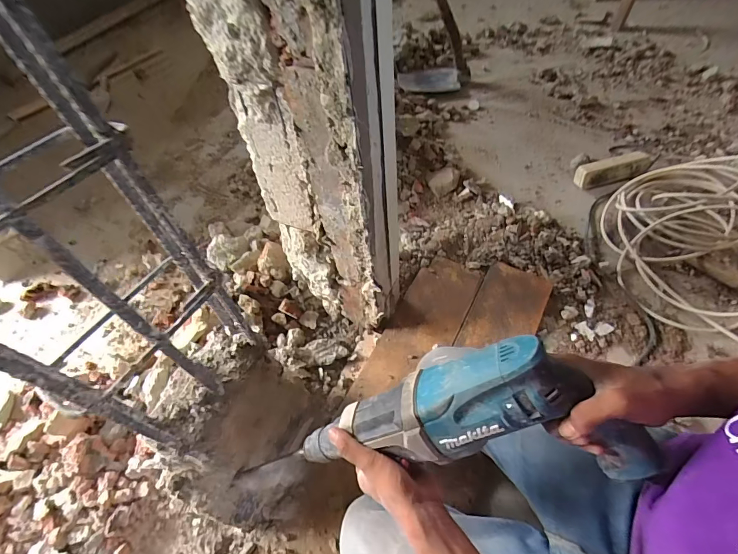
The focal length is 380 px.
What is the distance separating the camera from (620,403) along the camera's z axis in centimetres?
32.1

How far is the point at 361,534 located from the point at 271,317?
49.9 cm

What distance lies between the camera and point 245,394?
0.541m

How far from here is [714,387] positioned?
1.102 feet

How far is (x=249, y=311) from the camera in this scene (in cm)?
87.1

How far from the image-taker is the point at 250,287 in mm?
899

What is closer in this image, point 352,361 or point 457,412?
point 457,412

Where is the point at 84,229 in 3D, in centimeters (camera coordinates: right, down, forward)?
(-80.9, -13.6, 108.3)

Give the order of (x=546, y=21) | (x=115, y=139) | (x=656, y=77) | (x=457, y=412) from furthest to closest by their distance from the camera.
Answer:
(x=546, y=21) > (x=656, y=77) > (x=457, y=412) > (x=115, y=139)

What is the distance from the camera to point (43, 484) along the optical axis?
710mm

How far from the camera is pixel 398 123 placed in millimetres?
1143

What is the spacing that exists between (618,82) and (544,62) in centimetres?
28.9

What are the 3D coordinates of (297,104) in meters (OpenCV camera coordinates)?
(-0.085, -0.205, 0.452)

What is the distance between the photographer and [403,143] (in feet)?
3.876

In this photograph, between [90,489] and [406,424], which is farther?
[90,489]

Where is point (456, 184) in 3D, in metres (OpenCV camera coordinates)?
(0.261, -0.273, 1.129)

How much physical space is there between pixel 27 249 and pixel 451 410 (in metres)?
1.277

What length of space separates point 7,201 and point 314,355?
25.73 inches

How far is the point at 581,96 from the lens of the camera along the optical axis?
1330mm

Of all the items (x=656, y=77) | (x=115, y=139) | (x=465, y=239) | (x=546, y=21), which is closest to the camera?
(x=115, y=139)

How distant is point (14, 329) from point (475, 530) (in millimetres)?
1168

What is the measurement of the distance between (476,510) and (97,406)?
2.124 ft

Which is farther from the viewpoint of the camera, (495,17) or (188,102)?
(495,17)
